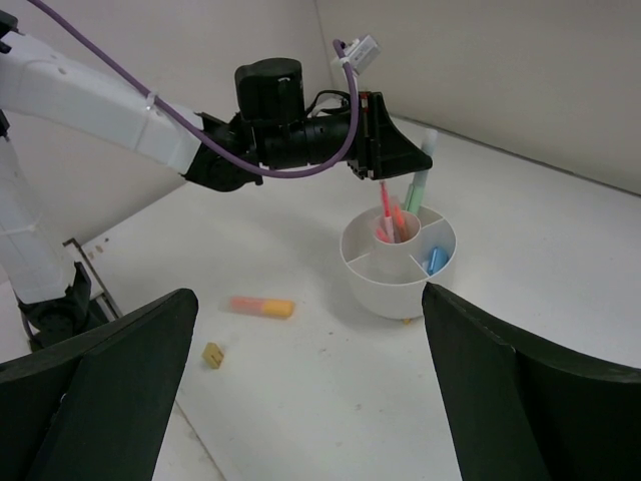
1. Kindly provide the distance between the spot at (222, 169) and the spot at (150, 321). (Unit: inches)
13.8
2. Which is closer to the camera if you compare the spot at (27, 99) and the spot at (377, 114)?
spot at (27, 99)
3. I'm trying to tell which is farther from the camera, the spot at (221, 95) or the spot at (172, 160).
spot at (221, 95)
